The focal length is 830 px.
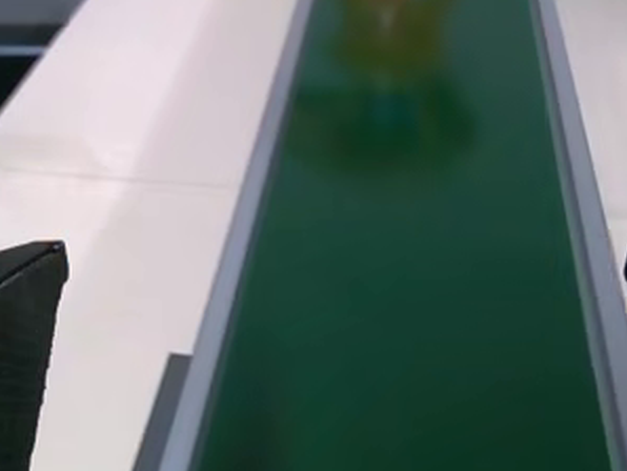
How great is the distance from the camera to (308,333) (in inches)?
6.46

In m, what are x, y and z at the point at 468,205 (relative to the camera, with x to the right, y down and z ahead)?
(0.033, -0.007, 0.184)

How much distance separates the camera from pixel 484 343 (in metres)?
0.168

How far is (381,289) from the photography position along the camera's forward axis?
168mm

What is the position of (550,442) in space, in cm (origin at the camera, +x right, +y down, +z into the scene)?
(4.3, 3.8, 15.5)

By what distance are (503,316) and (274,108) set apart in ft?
0.275

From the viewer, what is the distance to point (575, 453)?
0.153m

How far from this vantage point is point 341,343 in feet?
0.573

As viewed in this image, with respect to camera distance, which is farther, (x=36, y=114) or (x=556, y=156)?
(x=36, y=114)

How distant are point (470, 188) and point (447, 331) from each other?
3.5cm

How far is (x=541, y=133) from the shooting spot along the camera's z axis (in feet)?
0.696

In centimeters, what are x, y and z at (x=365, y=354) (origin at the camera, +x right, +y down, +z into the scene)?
(1.0, 2.4, 17.3)

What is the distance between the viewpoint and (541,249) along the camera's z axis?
17.6cm

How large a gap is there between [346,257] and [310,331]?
1.8cm

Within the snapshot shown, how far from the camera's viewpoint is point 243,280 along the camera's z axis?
0.570ft

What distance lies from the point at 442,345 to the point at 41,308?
9.7cm

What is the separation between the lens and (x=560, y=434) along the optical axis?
0.514 feet

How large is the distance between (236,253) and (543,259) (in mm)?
64

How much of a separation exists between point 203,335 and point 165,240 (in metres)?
0.158
